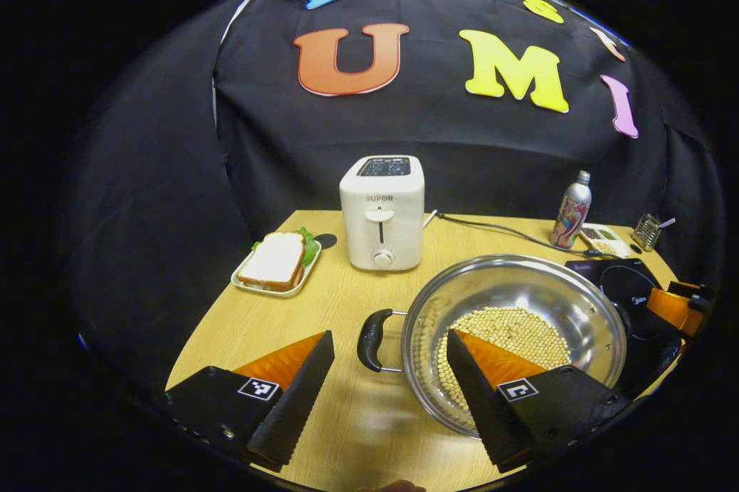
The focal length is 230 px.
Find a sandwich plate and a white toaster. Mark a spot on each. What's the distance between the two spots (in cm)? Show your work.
Sandwich plate: at (236, 281), depth ≈ 29.4 cm
White toaster: at (381, 186), depth ≈ 28.5 cm
Gap in the image plane ≈ 28.5 cm
Depth gap = 29.4 − 28.5 = 0.9 cm
Total distance = √(gap in the image plane² + depth gap²) = √(28.5² + 0.9²) = 28.5 cm
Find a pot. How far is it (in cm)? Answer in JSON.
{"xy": [494, 280], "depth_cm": 27.3}
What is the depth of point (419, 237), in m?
0.333
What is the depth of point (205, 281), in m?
0.445
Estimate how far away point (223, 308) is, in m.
0.262
